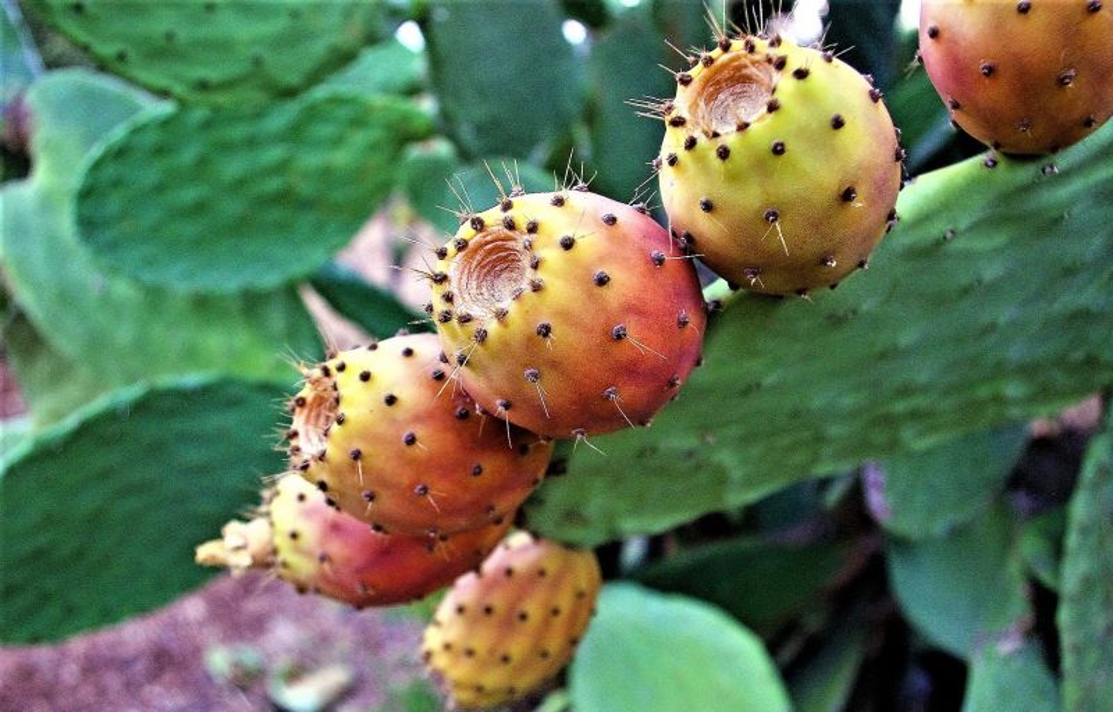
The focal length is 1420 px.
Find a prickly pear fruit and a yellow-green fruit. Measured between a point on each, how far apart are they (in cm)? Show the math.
Prickly pear fruit: pixel (344, 549), depth: about 39.7 cm
Yellow-green fruit: pixel (568, 312), depth: about 33.3 cm
Difference in the image plane: about 8.9 cm
Depth difference = 39.7 - 33.3 = 6.4 cm
Total distance = sqrt(difference in the image plane^2 + depth difference^2) = sqrt(8.9^2 + 6.4^2) = 11.0 cm
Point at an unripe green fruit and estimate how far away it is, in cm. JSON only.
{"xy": [778, 164], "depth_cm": 33.5}
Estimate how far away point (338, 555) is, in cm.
39.7
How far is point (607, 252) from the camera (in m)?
0.338
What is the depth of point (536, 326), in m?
0.331
